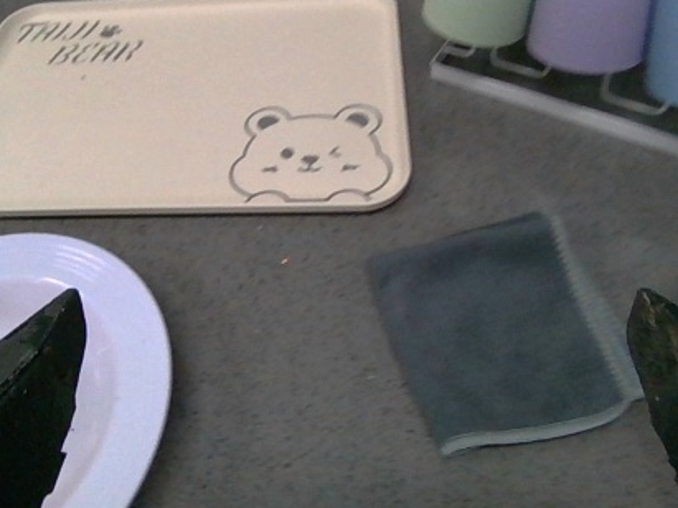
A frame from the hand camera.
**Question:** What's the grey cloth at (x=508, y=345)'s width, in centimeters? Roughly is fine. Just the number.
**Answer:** 12

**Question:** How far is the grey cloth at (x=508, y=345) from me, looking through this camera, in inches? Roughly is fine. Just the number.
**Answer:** 14

